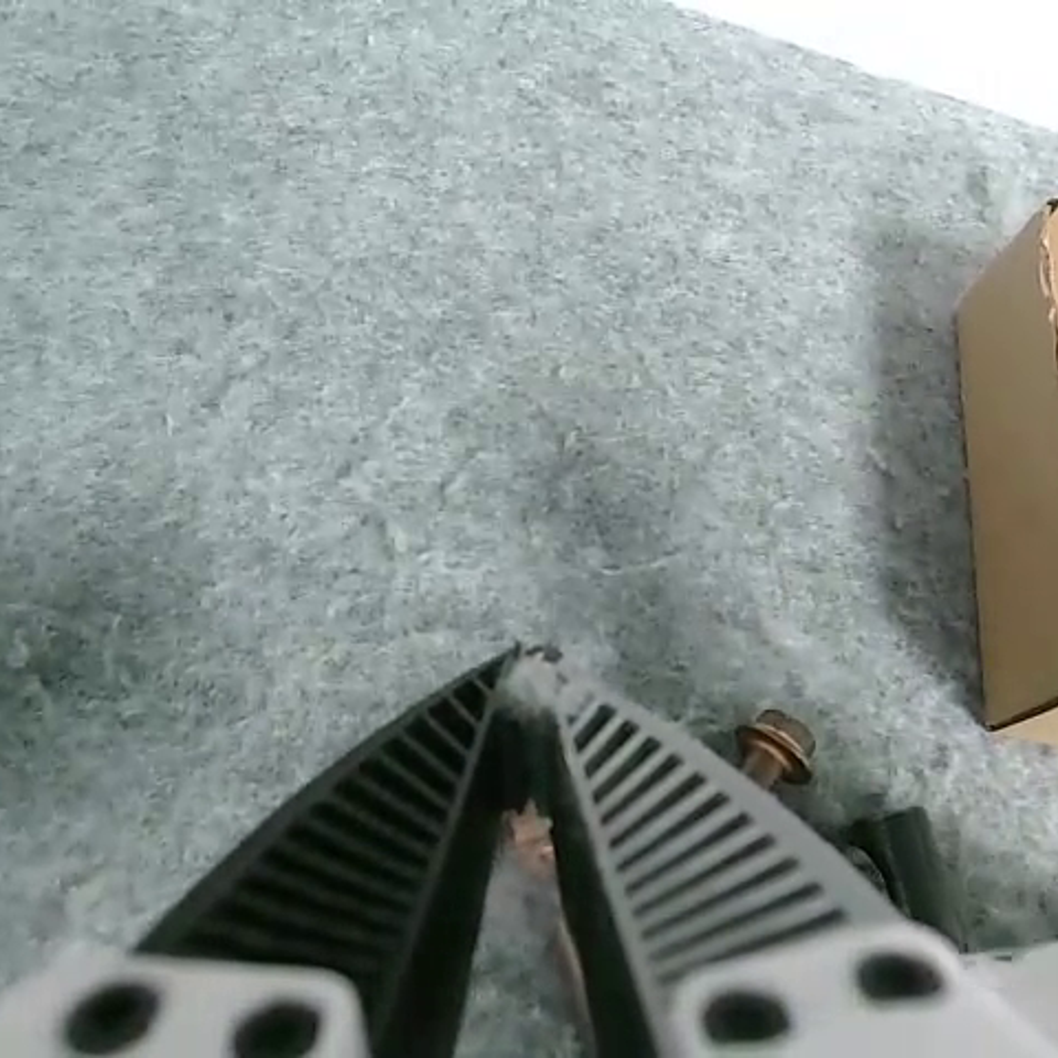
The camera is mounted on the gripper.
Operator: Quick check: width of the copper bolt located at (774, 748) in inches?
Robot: 0.7 inches
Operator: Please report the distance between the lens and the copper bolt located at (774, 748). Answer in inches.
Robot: 9.1 inches
